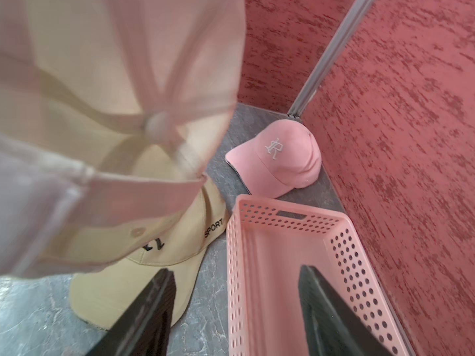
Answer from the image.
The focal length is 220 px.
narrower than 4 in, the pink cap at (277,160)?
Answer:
no
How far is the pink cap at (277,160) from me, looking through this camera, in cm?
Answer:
52.7
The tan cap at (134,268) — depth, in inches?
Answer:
12.3
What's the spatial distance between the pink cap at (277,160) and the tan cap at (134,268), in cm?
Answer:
35.3
